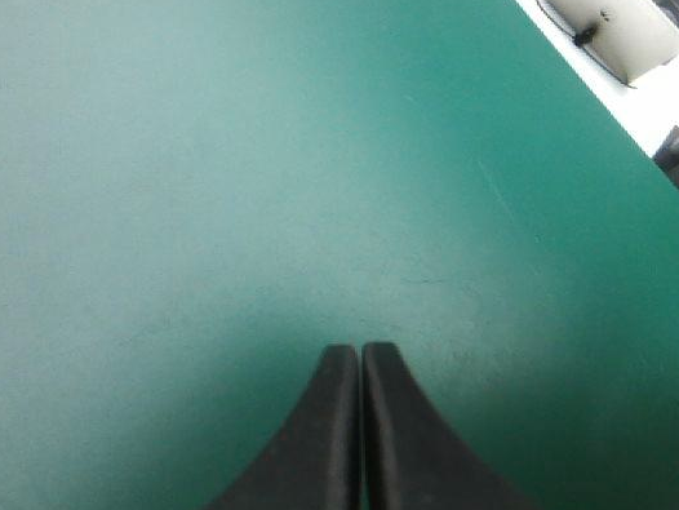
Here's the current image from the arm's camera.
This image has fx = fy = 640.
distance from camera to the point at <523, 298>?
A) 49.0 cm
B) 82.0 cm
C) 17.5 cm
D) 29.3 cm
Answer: A
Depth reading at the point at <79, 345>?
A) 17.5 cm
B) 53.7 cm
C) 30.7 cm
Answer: C
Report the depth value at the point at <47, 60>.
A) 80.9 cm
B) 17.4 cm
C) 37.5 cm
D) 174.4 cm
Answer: C
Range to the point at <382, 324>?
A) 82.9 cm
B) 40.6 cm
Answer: B
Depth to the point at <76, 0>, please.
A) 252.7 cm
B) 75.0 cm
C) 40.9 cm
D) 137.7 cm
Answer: C
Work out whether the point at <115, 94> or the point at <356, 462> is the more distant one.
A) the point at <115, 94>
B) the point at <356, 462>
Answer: A
